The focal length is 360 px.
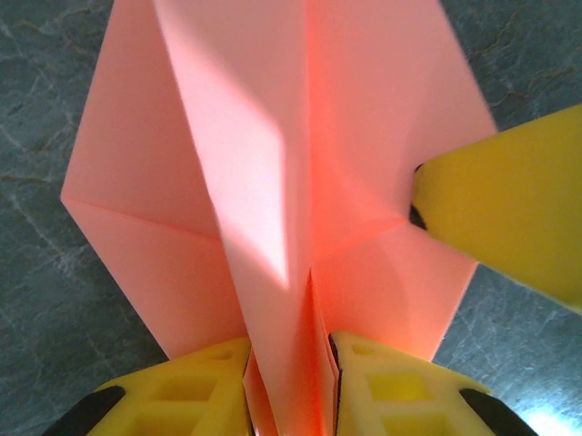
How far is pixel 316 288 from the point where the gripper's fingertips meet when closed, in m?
0.018

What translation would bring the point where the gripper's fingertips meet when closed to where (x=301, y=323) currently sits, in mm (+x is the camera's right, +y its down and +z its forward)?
(2, -9, -8)

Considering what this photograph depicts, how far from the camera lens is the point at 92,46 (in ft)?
0.287

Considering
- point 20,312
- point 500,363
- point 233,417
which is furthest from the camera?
point 500,363

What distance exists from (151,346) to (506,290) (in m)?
0.129

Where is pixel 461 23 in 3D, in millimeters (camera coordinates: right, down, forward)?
(62, -70, 127)

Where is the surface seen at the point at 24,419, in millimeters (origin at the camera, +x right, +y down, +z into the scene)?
(-63, 48, 85)

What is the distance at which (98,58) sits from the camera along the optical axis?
0.288 feet

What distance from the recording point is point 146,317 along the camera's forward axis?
0.093m

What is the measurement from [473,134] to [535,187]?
0.140ft

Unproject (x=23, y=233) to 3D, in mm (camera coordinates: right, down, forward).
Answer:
(-62, 4, 83)

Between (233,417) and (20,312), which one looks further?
(20,312)

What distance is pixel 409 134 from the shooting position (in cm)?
9.2

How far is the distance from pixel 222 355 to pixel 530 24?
164mm

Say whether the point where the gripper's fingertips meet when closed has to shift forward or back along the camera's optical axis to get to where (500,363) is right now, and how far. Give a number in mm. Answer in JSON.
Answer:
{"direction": "forward", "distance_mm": 44}

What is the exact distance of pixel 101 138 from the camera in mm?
89

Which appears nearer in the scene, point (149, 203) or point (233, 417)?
point (233, 417)

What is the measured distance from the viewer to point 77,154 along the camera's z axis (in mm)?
87

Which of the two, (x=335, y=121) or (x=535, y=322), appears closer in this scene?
(x=335, y=121)

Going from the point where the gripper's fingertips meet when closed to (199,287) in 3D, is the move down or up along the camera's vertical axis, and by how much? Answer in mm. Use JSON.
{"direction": "up", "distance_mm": 17}

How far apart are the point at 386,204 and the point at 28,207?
8.8cm

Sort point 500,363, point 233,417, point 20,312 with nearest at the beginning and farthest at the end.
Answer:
1. point 233,417
2. point 20,312
3. point 500,363

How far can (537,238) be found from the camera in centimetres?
5.7

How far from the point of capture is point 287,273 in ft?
0.274

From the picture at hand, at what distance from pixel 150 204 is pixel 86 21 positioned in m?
0.047

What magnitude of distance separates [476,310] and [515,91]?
0.280 feet

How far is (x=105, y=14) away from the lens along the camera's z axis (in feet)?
0.289
